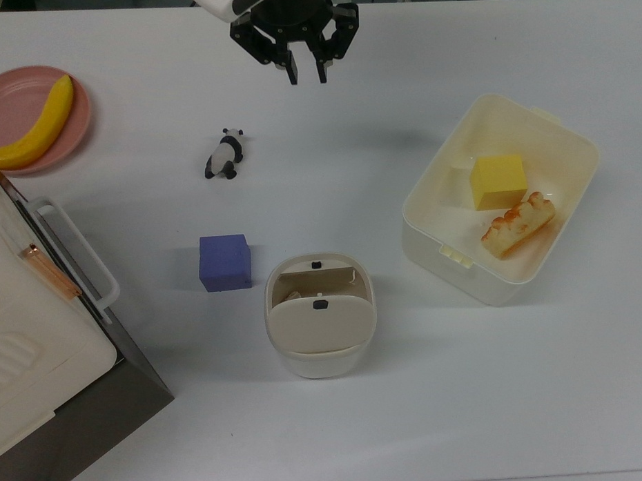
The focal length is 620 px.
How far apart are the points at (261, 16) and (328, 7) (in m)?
0.075
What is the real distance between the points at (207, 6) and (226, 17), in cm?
1.8
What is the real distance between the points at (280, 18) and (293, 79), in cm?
13.5
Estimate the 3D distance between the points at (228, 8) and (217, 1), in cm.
1.0
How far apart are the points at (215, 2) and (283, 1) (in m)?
0.076
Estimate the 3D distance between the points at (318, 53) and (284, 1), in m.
0.111
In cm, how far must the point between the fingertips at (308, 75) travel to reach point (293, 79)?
2.0
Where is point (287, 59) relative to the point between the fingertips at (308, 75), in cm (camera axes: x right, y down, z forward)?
-2.0, -0.8, -3.7
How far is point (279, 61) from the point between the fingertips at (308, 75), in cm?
5.2
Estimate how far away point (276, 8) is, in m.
0.572
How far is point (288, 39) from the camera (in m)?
0.650
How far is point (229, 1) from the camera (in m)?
0.511
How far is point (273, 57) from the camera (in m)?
0.684
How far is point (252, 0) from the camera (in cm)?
52.7
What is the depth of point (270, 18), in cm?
58.6
